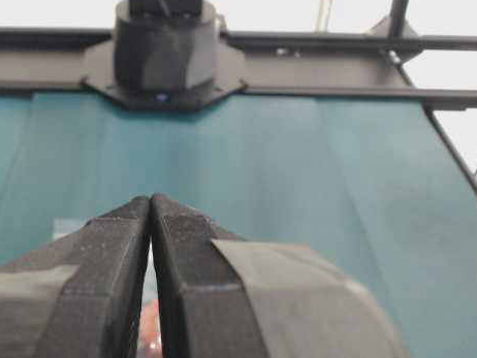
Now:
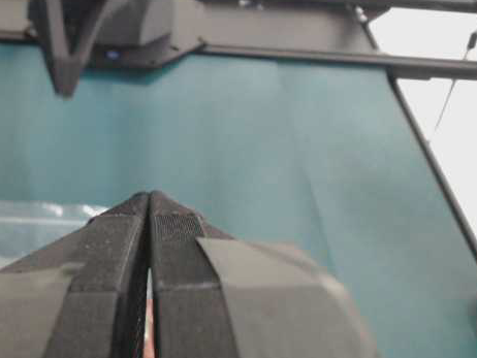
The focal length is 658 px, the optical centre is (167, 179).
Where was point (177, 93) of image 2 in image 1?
[223, 129]
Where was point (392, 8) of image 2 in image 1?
[425, 50]
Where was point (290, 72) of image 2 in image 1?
[329, 108]
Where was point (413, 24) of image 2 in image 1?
[446, 63]
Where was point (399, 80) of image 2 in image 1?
[435, 112]
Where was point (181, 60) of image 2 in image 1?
[225, 100]
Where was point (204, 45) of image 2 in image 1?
[246, 87]
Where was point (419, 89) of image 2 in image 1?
[456, 119]
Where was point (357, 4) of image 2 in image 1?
[390, 48]
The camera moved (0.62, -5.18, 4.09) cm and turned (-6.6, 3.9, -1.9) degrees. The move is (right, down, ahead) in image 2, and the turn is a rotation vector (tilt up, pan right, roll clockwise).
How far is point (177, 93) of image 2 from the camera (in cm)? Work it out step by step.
Match in image 1: (223, 129)
Lens distortion: small
Without the rotation = (223, 129) rotated by (6.6, -3.9, 1.9) degrees = (181, 53)
Disparity in y = 53 - 93 = -40 px
Pixels from centre = 53 - 179 = -126 px
Depth = (focal length * move down - pixels from centre * move ahead) / disparity = (658 * (-5.18) - (-126) * 4.09) / (-40) = (-3408.44 - (-515.34)) / (-40) = -2893.1 / (-40) = 72.3 cm
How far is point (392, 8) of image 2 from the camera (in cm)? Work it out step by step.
Match in image 1: (425, 50)
Lens distortion: small
Without the rotation = (425, 50) rotated by (6.6, -3.9, 1.9) degrees = (386, -19)
Disparity in y = -19 - 8 = -27 px
Pixels from centre = -19 - 179 = -198 px
Depth = (focal length * move down - pixels from centre * move ahead) / disparity = (658 * (-5.18) - (-198) * 4.09) / (-27) = (-3408.44 - (-809.82)) / (-27) = -2598.62 / (-27) = 96.2 cm
